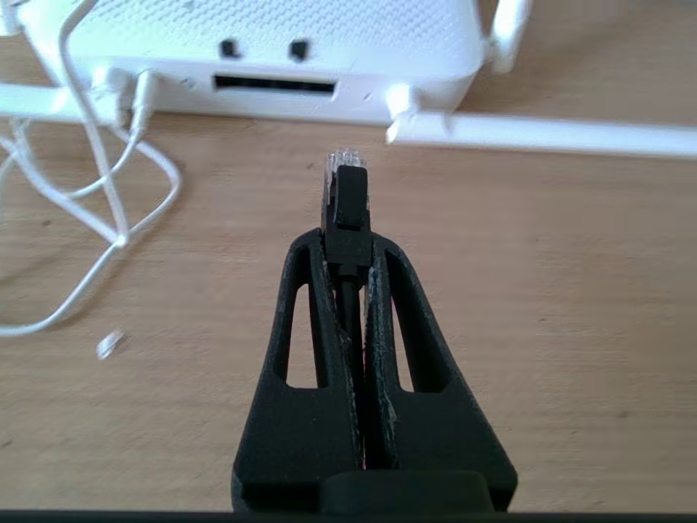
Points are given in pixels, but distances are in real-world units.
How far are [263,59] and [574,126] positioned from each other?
0.475ft

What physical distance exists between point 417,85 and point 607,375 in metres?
0.140

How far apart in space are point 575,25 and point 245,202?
0.212 m

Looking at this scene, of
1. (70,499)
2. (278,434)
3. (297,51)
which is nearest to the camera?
(278,434)

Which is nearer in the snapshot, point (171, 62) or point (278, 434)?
point (278, 434)

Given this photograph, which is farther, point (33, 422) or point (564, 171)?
point (564, 171)

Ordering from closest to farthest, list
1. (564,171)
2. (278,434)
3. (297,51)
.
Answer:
(278,434) → (297,51) → (564,171)

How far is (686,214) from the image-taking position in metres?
0.228

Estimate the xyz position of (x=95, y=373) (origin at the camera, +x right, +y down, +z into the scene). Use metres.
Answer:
(-0.093, 0.041, 0.164)

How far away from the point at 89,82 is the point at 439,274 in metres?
0.173

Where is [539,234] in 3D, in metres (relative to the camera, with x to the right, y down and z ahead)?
(0.081, -0.011, 0.211)

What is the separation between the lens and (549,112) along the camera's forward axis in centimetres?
24.3

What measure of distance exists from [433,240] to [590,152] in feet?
0.305

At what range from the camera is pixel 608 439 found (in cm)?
17.8

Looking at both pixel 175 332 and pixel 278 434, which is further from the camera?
pixel 175 332

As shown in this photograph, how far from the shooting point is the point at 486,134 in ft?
0.686

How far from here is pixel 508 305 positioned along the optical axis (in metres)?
0.195

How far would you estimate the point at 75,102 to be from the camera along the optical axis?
0.183 m

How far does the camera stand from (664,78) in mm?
266

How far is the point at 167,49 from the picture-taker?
0.188m

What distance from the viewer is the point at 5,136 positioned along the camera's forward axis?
0.198 metres

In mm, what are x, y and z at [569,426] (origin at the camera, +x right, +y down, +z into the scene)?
(80, 60, 178)

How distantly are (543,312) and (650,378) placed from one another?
46 mm
